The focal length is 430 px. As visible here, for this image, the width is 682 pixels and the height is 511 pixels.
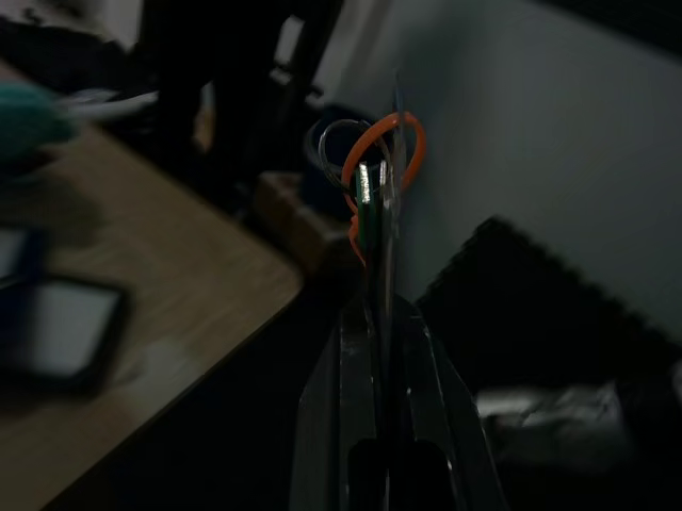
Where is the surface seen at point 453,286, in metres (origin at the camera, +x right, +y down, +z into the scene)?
(0.267, 0.073, 1.010)

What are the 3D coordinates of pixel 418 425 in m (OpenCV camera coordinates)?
(0.012, 0.026, 0.065)

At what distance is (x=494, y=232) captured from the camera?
94.9 centimetres

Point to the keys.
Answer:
(364, 190)

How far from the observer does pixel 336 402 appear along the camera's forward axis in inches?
2.72

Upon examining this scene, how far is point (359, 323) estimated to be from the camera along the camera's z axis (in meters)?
0.09

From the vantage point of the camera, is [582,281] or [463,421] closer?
[463,421]

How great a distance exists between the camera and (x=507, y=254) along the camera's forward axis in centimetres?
91.3

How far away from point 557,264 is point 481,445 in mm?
932

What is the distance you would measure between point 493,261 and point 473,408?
0.92 m

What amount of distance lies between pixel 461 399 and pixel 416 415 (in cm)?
1.2

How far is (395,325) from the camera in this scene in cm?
8.4

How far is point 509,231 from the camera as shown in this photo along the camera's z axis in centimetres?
91.9

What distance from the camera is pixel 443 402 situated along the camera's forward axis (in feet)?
0.23

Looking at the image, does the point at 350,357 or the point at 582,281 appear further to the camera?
the point at 582,281

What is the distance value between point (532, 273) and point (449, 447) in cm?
89.8

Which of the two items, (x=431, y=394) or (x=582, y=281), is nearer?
(x=431, y=394)

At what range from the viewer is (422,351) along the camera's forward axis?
79mm
